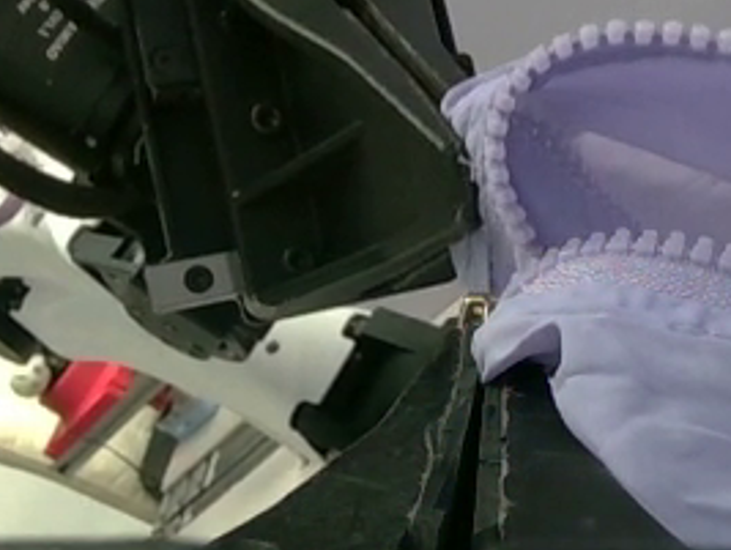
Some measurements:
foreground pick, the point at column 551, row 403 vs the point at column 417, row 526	point at column 417, row 526
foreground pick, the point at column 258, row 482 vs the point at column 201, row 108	point at column 201, row 108
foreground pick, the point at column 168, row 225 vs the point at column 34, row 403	point at column 168, row 225
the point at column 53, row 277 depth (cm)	50.2
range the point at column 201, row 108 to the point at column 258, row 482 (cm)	72.9
